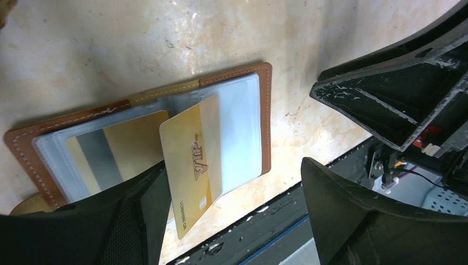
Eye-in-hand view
Is the gold card at x=189, y=132 positioned less than 50 mm from the arm's fingertips? True or false? Answer: true
